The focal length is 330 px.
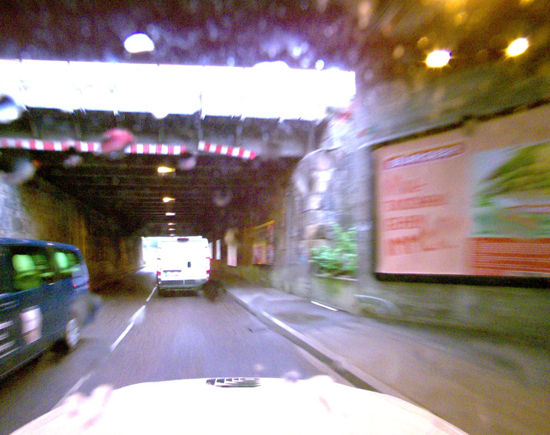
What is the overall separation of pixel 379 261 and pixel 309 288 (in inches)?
123

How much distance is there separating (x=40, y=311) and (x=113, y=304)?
22.8 feet

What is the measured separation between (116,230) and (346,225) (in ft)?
71.1

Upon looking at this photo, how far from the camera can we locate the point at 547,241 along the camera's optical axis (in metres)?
5.60

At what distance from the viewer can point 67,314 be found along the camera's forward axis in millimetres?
4584

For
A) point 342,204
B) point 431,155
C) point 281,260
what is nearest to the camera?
point 431,155

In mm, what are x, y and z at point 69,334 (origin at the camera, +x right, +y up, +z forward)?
(-3325, -1851, 4752)

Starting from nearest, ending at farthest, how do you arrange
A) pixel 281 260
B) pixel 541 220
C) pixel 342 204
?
pixel 541 220, pixel 342 204, pixel 281 260

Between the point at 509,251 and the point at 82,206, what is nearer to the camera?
the point at 509,251

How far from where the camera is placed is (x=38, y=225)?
10.6m

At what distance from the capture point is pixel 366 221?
7.47 m

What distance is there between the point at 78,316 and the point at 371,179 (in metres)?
6.24

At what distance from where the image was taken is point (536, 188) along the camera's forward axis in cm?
578

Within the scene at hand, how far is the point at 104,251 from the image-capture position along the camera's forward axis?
20622 millimetres

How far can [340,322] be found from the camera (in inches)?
266

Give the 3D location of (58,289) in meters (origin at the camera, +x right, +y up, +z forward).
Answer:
(-3.21, -1.02, 4.39)

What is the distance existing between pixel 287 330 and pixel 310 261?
410 cm

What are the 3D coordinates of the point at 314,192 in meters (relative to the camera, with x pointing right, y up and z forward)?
(1.10, 0.71, 10.29)

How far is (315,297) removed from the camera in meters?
9.39

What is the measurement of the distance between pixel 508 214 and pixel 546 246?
0.68 m

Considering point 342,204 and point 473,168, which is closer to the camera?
point 473,168

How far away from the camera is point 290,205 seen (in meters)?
11.8

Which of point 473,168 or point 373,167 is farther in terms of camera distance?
point 373,167
